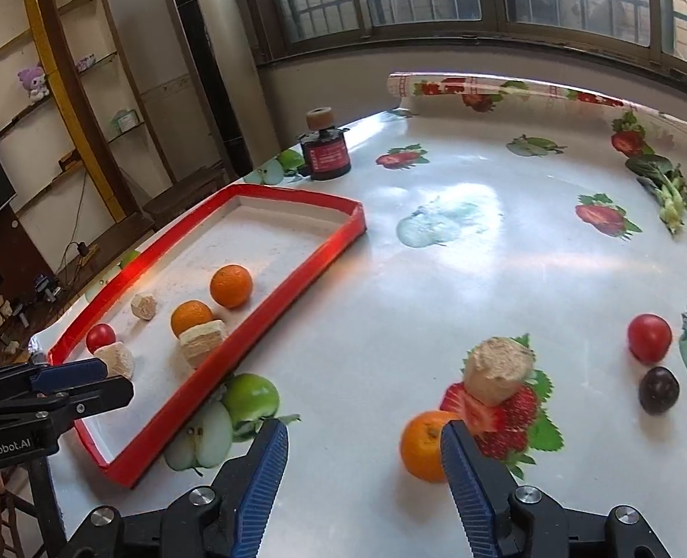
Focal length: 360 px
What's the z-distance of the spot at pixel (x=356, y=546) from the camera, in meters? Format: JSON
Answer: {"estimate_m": 0.136}
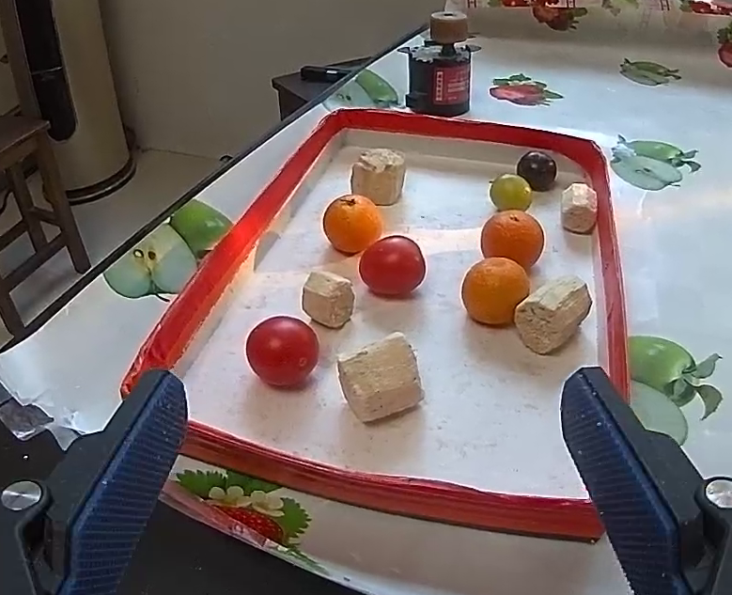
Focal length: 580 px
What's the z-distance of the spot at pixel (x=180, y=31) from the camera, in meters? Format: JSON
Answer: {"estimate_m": 1.776}
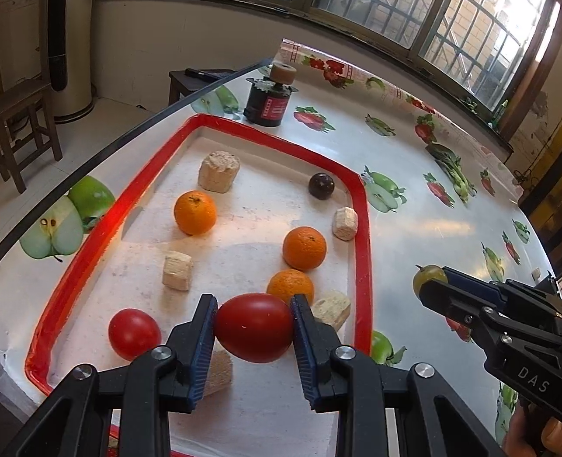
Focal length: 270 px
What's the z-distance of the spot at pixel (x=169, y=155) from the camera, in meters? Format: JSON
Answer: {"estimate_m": 0.236}
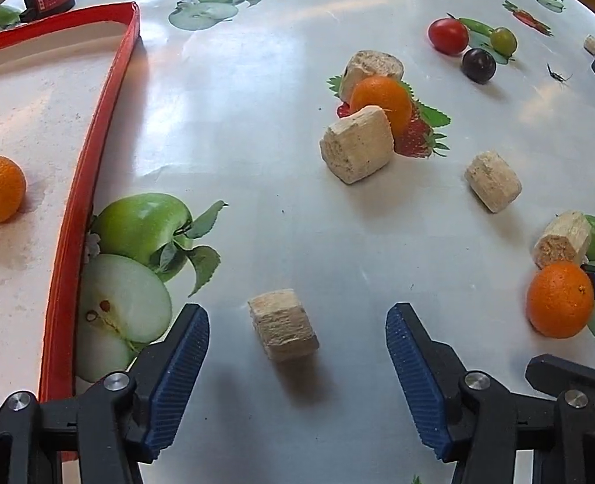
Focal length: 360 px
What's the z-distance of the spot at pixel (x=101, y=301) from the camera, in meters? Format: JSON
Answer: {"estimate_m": 0.136}
